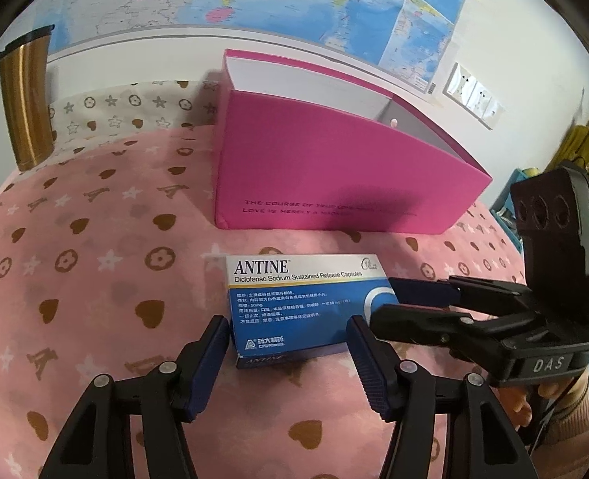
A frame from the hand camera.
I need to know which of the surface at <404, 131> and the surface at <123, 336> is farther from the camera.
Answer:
surface at <404, 131>
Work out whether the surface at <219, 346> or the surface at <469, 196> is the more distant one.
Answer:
surface at <469, 196>
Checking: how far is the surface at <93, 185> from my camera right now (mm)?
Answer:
172
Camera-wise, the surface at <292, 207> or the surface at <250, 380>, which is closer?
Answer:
surface at <250, 380>
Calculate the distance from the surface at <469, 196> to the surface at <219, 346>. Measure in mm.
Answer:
290
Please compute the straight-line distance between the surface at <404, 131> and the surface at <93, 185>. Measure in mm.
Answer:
432
